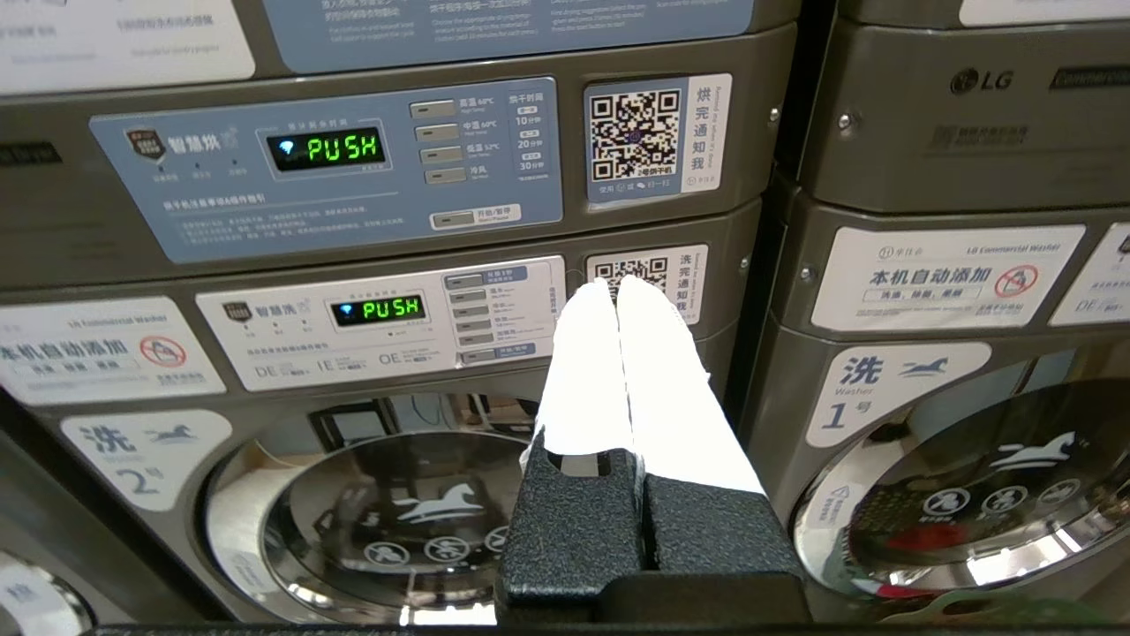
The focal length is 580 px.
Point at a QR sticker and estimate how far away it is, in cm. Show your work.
Pixel: (633, 117)
Opposite edges: (591, 137), (679, 133)
Apparent size = sqrt((679 - 591)^2 + (137 - 133)^2) = 88 px
True size ≈ 6.3 cm
Distance = focal length * true size / apparent size = 580 * 6.3 / 88 = 41.5 cm
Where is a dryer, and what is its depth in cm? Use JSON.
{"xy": [936, 440], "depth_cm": 63.6}
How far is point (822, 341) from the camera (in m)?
0.536
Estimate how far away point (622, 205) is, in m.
0.430
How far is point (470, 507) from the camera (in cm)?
67.2
